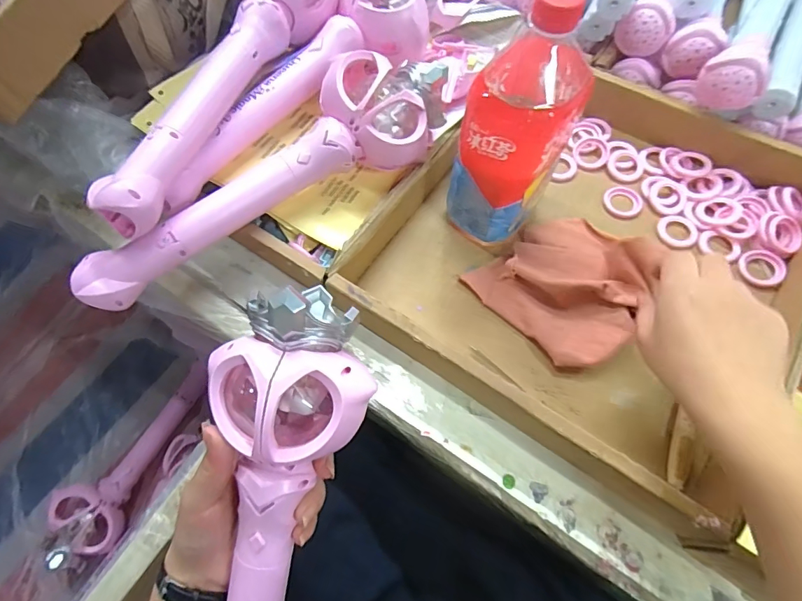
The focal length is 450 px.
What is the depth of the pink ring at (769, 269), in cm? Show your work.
Edges: (736, 267), (786, 267)
True size ≈ 4.7 cm
Apparent size = 786 - 736 = 50 px
Distance = focal length · true size / apparent size = 450 · 4.7 / 50 = 42.3 cm
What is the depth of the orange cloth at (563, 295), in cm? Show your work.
Edges: (520, 236), (633, 335)
True size ≈ 13.7 cm
Apparent size = √((633 - 520)² + (335 - 236)²) = 150 px
Distance = focal length · true size / apparent size = 450 · 13.7 / 150 = 41.1 cm
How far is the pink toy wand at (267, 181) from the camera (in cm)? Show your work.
Edges: (71, 280), (427, 101)
True size ≈ 35.4 cm
Apparent size = √((427 - 71)² + (280 - 101)²) = 398 px
Distance = focal length · true size / apparent size = 450 · 35.4 / 398 = 40.0 cm
